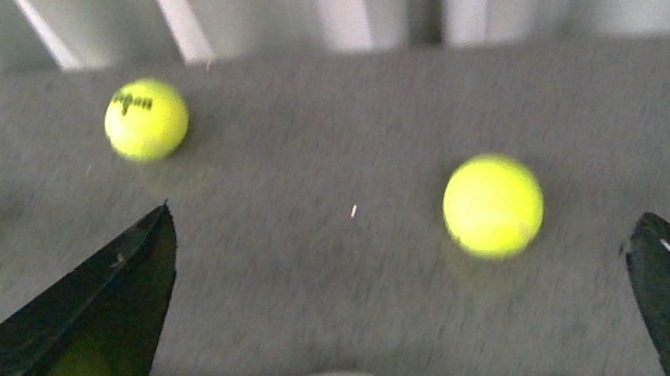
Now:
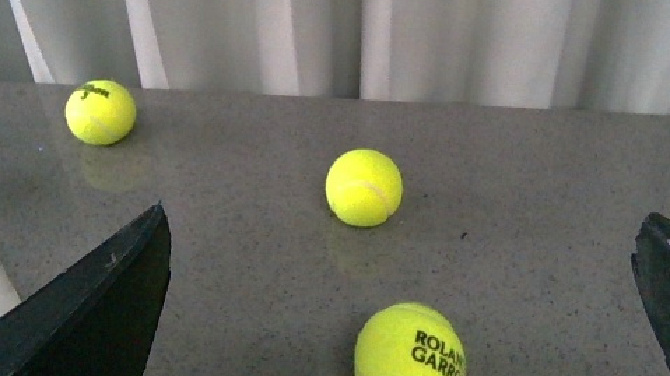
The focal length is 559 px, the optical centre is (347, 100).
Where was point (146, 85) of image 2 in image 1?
[187, 57]
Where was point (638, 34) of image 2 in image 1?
out of view
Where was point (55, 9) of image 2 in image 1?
out of view
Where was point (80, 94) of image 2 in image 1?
[119, 107]
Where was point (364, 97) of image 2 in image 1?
[452, 40]
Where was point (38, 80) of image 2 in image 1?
[64, 67]
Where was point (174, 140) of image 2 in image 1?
[238, 137]
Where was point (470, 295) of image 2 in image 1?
[650, 343]
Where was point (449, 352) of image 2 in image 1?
out of view
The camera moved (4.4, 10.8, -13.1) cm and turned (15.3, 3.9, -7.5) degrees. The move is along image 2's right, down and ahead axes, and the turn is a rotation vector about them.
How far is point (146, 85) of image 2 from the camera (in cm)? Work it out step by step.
Same point in image 1: (187, 57)
Lens distortion: small
Corrected for the turn = (187, 57) rotated by (-15.3, -3.9, 7.5) degrees = (140, 184)
Shift in y = 184 − 85 = 99 px
Pixels from centre = 184 − 100 = 84 px
Depth = (focal length × move down − pixels from centre × move ahead) ÷ shift = (559 × 10.8 − 84 × (-13.1)) ÷ 99 = (6037.2 − (-1100.4)) ÷ 99 = 7137.6 ÷ 99 = 72.1 cm
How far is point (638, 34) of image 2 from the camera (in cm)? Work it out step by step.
Same point in image 1: out of view, so can't triangulate
Depth by eye ≈ 64.8 cm
